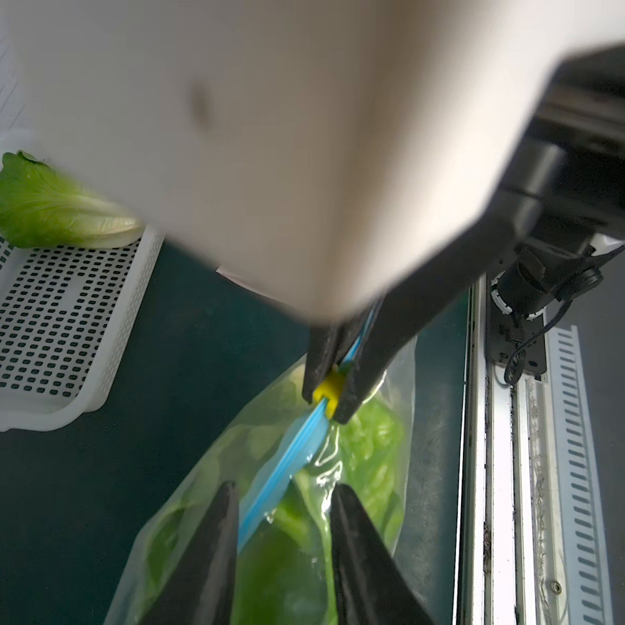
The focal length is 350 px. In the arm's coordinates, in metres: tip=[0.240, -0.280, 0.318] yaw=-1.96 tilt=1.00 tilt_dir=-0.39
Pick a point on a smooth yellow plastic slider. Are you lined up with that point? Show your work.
Smooth yellow plastic slider: at (330, 389)
Spot straight below the gripper: (284, 515)
Gap right in the image ≈ 0.014 m
Gap up in the image ≈ 0.031 m
Image right, in the arm's axes = (cos(yaw), sin(yaw)) = (cos(-1.96), sin(-1.96)) = (-0.379, -0.925)
Image up, in the arm's axes = (-sin(yaw), cos(yaw)) = (0.925, -0.379)
Move = gap right × image right + gap up × image up = 0.014 × (-0.379, -0.925) + 0.031 × (0.925, -0.379) = (0.023, -0.025) m
Goal = tip + move = (0.240, -0.280) + (0.023, -0.025) = (0.263, -0.305) m
Length of the move = √(0.023² + (-0.025)²) = 0.034 m
Lined up (within 0.02 m)? 0.034 ≥ 0.02, so no
